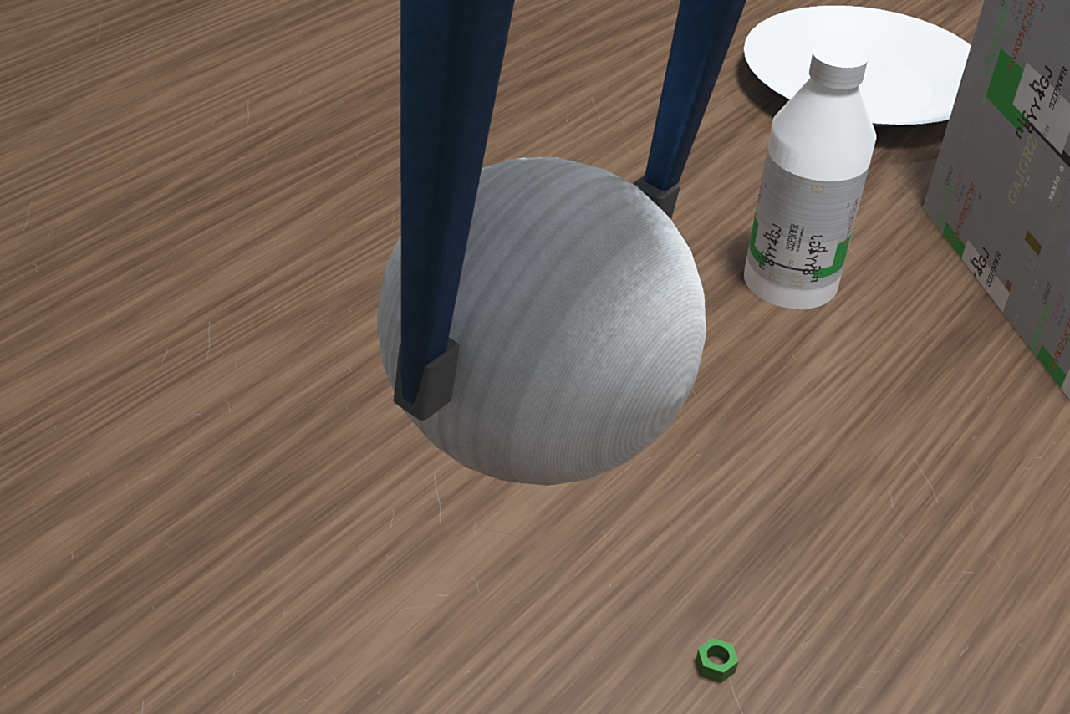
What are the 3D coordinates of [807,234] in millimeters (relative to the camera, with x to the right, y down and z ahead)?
(158, -71, 718)

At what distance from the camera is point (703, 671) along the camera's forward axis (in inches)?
21.68

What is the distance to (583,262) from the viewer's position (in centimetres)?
22.3

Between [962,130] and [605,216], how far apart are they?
2.037 ft

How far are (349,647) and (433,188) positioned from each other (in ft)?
1.344

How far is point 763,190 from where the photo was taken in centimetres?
72.7

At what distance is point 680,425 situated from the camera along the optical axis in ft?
2.211

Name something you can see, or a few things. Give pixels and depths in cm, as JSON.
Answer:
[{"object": "plate", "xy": [894, 46], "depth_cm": 100.1}, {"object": "ball", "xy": [562, 325], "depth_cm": 22.1}]

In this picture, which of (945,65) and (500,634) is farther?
(945,65)

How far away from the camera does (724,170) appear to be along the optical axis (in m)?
0.869

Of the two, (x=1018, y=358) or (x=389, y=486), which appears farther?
(x=1018, y=358)

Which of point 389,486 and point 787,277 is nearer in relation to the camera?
point 389,486

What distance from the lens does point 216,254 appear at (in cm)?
77.3

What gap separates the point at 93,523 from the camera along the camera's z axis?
0.606 m

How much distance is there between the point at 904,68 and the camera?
38.78 inches

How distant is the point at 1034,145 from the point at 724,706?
0.380 m

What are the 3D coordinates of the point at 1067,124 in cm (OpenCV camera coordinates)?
(29.1, -12.7, 67.6)

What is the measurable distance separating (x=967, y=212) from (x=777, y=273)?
143 millimetres
